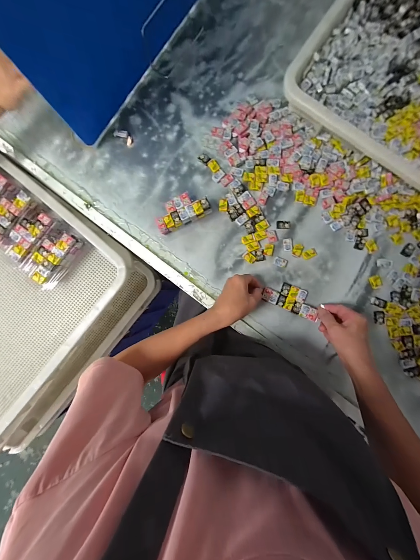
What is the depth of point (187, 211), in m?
0.439
